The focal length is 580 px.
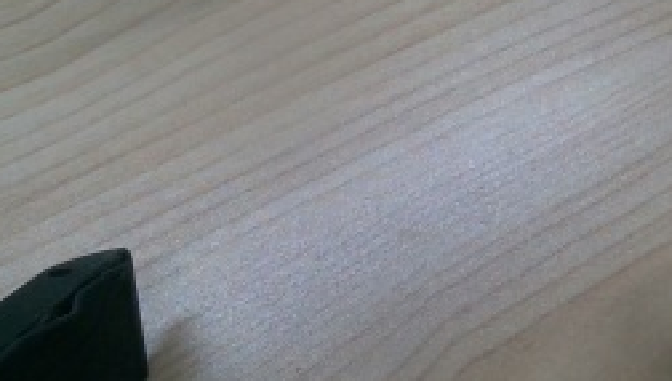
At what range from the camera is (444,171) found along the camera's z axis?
0.11 m

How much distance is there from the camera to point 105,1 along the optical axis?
5.58 inches

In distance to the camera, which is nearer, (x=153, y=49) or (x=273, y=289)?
(x=273, y=289)

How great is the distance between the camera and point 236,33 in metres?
0.14

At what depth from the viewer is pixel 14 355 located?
0.06 meters

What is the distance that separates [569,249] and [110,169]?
0.294ft

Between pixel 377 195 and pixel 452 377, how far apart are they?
3.7 centimetres

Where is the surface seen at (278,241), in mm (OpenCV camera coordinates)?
(-10, 10, 108)

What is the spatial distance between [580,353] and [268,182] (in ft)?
0.21

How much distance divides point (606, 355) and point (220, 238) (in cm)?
7.2

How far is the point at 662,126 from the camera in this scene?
11.7cm

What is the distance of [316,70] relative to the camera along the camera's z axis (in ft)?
0.42

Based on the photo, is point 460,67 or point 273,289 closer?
point 273,289

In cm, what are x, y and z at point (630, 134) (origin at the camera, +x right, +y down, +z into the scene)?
(6.0, -1.1, 11.7)

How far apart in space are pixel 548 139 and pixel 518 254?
2.7cm

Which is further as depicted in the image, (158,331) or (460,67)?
(460,67)

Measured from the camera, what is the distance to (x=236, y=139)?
12.0cm

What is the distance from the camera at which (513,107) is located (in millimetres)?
121

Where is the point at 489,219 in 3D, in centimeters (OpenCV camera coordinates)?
(2.9, 0.6, 10.8)

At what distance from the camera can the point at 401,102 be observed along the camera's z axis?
0.12 m

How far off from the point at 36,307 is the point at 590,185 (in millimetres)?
96
